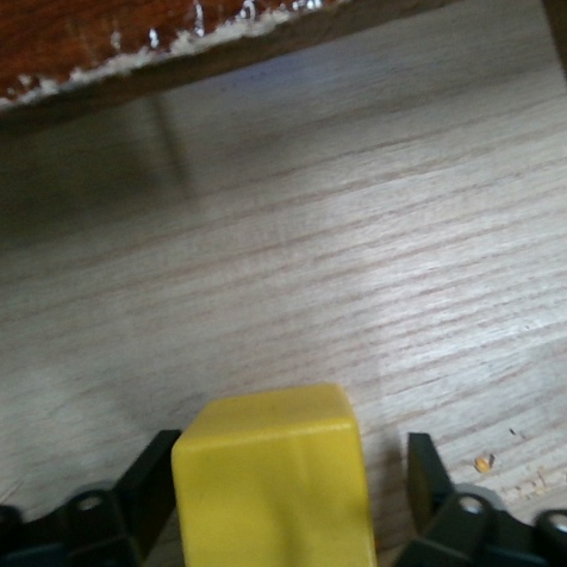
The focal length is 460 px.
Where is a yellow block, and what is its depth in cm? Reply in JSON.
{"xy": [269, 474], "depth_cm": 11.9}
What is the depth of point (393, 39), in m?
0.17
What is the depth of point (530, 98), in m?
0.17
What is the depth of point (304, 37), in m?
0.09
